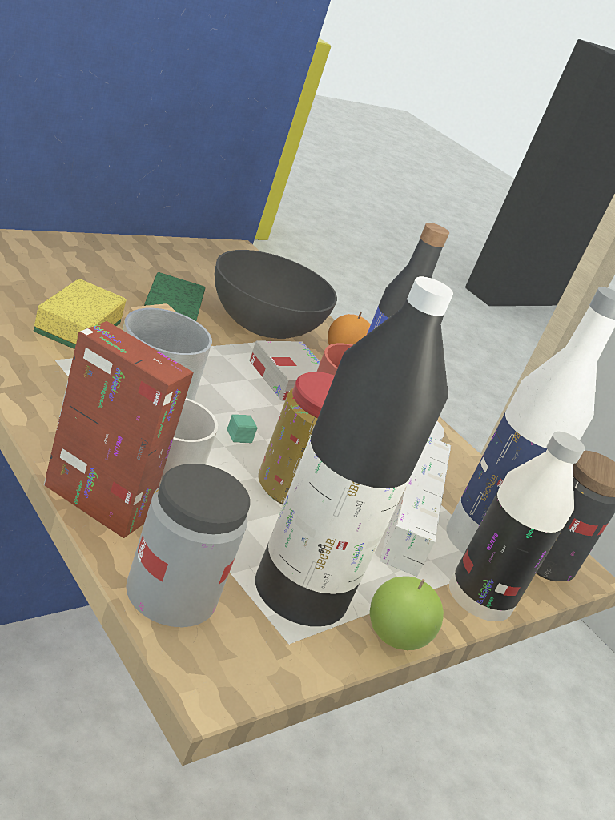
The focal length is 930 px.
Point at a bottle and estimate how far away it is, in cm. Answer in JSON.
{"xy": [517, 532], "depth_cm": 83.5}
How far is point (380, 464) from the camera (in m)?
0.712
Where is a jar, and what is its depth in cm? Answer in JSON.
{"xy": [187, 544], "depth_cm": 69.7}
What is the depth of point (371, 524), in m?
0.749
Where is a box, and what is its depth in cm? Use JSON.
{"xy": [417, 512], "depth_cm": 91.5}
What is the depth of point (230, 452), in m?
0.980
